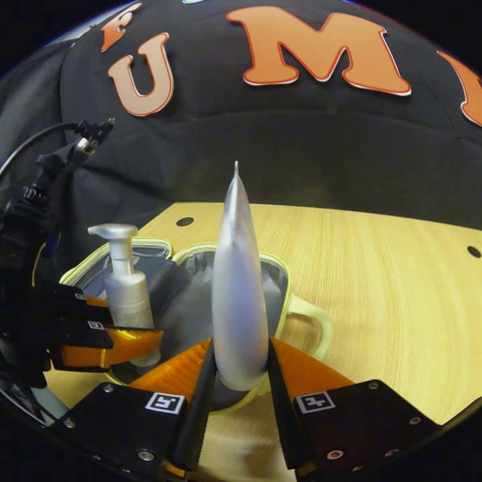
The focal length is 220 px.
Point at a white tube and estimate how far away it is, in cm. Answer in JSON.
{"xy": [239, 322], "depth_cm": 10.6}
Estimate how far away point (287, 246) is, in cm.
47.5
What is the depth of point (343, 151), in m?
0.41
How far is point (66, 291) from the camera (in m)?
0.17
